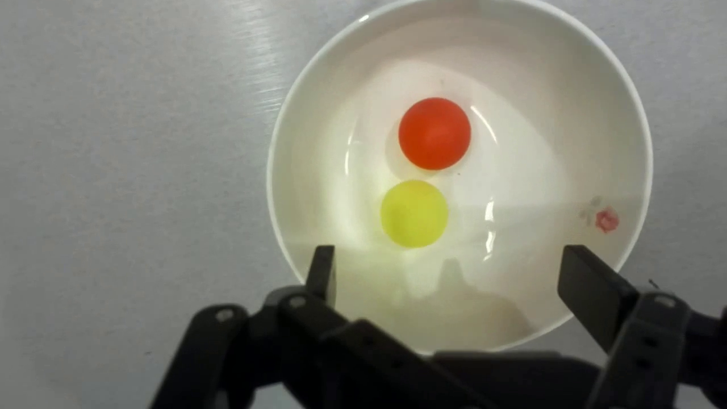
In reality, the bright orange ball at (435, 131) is 0.039 m wide.
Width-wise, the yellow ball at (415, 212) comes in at 0.040 m.
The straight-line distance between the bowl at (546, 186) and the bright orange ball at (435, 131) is 0.078 m.
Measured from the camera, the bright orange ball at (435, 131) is 0.224 m away.
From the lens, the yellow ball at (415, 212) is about 0.242 m away.
